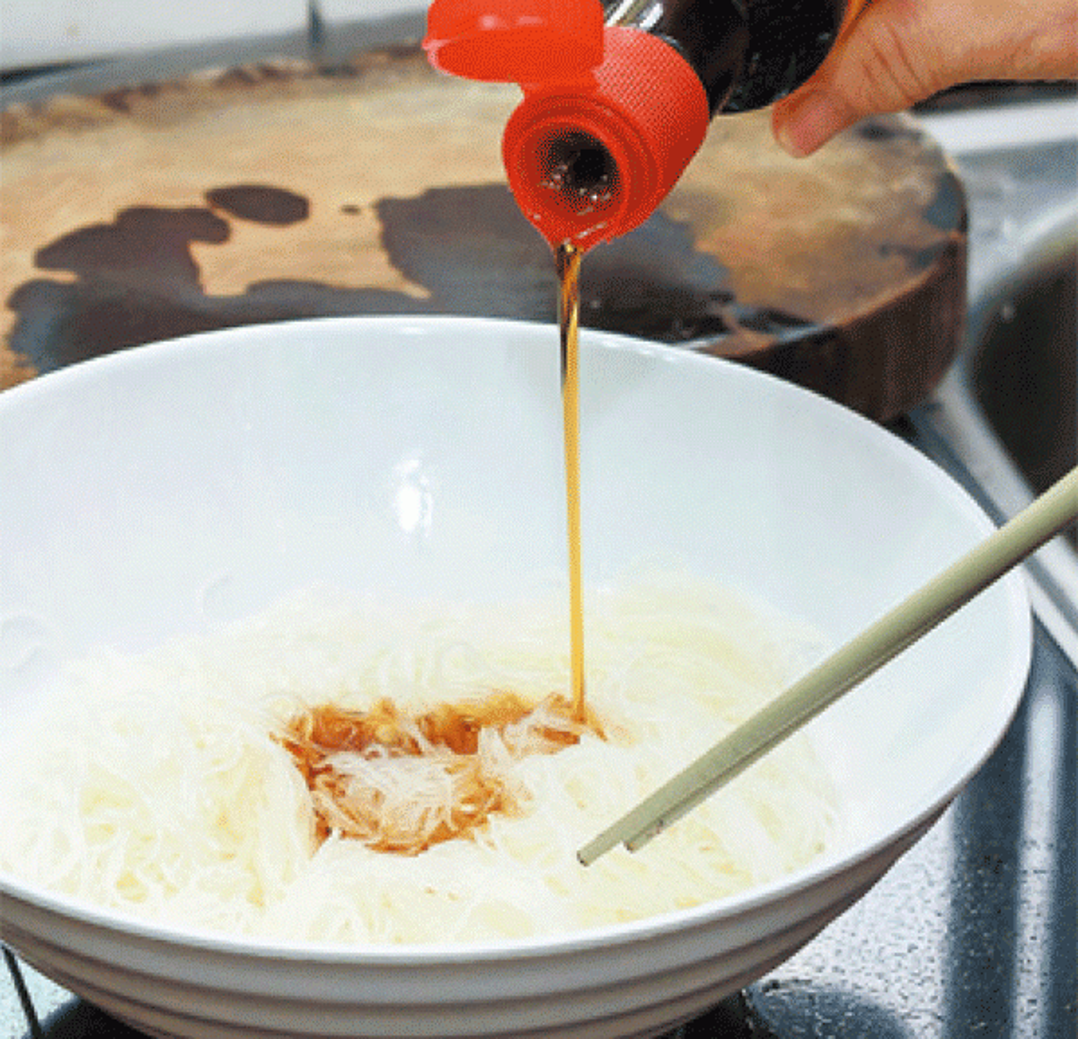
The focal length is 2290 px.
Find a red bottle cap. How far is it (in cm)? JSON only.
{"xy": [606, 141], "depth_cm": 42.6}
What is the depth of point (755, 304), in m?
0.624
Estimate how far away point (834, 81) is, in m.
0.540
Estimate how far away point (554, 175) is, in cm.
45.7
